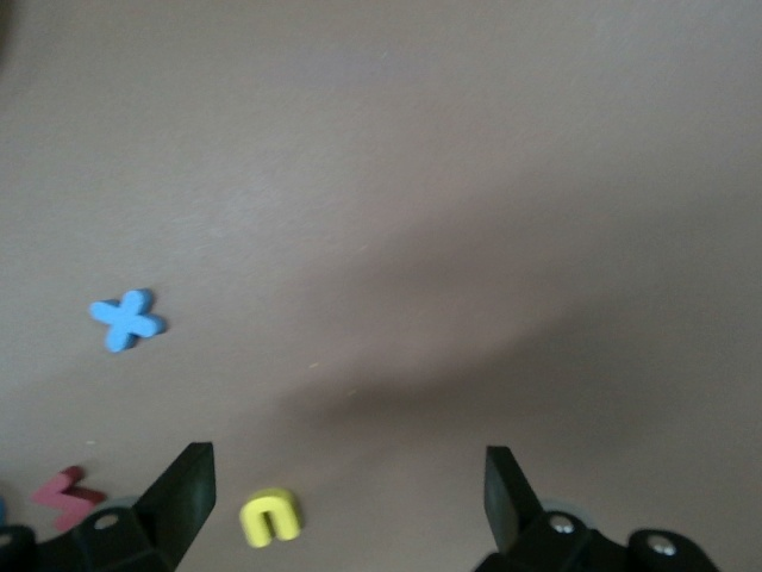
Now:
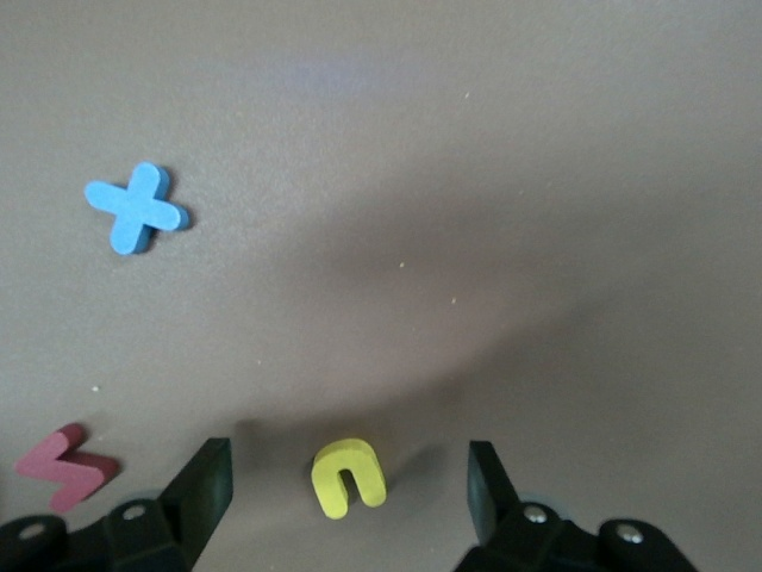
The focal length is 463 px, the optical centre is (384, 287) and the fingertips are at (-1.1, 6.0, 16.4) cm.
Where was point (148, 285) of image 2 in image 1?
[132, 371]
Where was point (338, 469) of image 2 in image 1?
[262, 510]
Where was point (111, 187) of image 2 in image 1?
[108, 306]
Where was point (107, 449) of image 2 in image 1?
[98, 486]
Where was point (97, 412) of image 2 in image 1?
[91, 458]
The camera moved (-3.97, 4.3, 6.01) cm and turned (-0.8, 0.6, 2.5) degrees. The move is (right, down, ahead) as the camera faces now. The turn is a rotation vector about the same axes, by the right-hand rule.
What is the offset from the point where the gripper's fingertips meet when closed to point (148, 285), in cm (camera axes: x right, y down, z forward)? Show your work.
Same point in image 1: (132, 371)
Lens distortion: small
With the camera's turn undone = (132, 371) rotated by (0.8, -0.6, -2.5) degrees = (130, 376)
Shift in y = 376 − 285 = 91 px
Pixels from centre = 376 − 287 = 89 px
Depth = (focal length × move down − pixels from centre × move ahead) / shift = (463 × 4.3 − 89 × 6.01) / 91 = (1990.9 − 534.89) / 91 = 1456.01 / 91 = 16.0 cm
Right of the camera = (x − centre x) × depth / focal length = (148 − 384) × 16.0 / 463 = -8.2 cm
Down from the camera = (y − centre y) × depth / focal length = (285 − 287) × 16.0 / 463 = -0.1 cm
From the fingertips = (right, down, depth) − fingertips = (-8.2, -0.1, 16.0) − (-1.1, 6.0, 16.4) = (-7.1, -6.1, -0.4) cm
Between the fingers? no
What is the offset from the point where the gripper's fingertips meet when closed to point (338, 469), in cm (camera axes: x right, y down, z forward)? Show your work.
Same point in image 1: (262, 510)
Lens distortion: small
With the camera's turn undone = (262, 510) rotated by (0.8, -0.6, -2.5) degrees = (267, 508)
Shift in x = 267 − 338 = -71 px
Pixels from centre = 267 − 384 = -117 px
Depth = (focal length × move right − pixels from centre × move ahead) / shift = (463 × (-3.97) − (-117) × 6.01) / (-71) = (-1838.11 − (-703.17)) / (-71) = -1134.94 / (-71) = 16.0 cm
Right of the camera = (x − centre x) × depth / focal length = (338 − 384) × 16.0 / 463 = -1.6 cm
Down from the camera = (y − centre y) × depth / focal length = (469 − 287) × 16.0 / 463 = 6.3 cm
From the fingertips = (right, down, depth) − fingertips = (-1.6, 6.3, 16.0) − (-1.1, 6.0, 16.4) = (-0.5, 0.3, -0.4) cm
Between the fingers? yes
